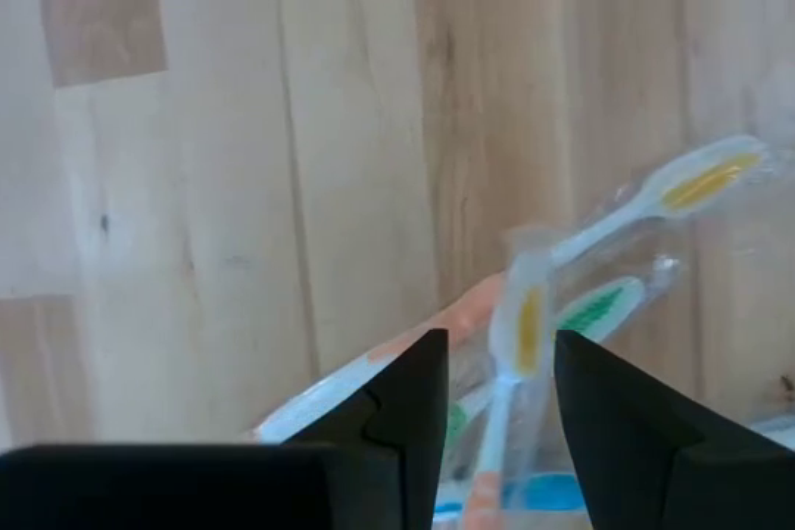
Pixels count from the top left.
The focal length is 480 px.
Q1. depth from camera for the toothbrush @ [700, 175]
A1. 0.137 m

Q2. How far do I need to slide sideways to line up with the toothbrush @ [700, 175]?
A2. right by 0.059 m

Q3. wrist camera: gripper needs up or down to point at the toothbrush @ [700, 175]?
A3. up

